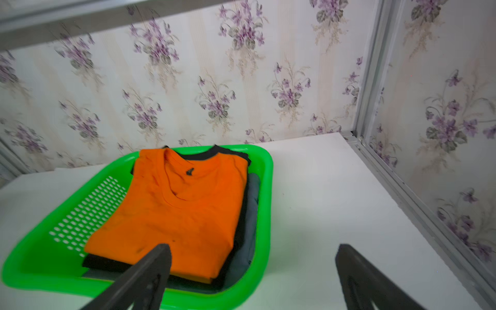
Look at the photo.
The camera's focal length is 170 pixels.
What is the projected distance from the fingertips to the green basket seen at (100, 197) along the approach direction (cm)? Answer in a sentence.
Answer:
I'd say 21.4cm.
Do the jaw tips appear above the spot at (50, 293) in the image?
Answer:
Yes.
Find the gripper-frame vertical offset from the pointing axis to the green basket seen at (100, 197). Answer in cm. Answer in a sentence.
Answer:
You'd move 14.3cm down.
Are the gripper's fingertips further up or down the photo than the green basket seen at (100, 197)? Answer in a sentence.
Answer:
The gripper's fingertips are further down in the photo.
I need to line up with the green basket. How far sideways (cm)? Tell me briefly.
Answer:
Estimate: 30.5cm to the left.
